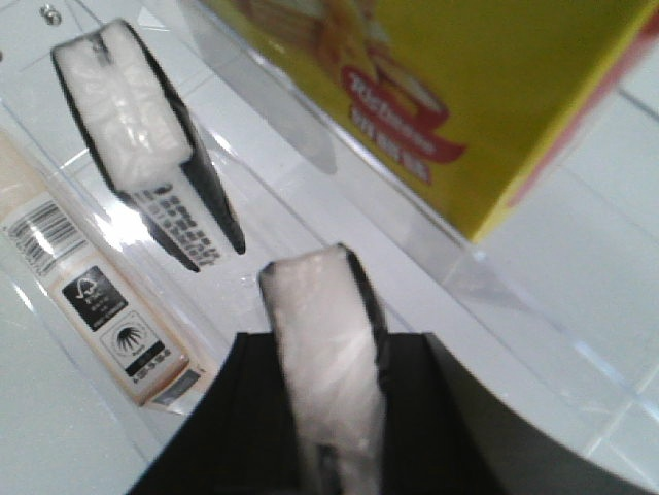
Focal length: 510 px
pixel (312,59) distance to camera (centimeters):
12.1
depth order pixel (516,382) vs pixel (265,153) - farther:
pixel (265,153)
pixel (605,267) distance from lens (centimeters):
28.1
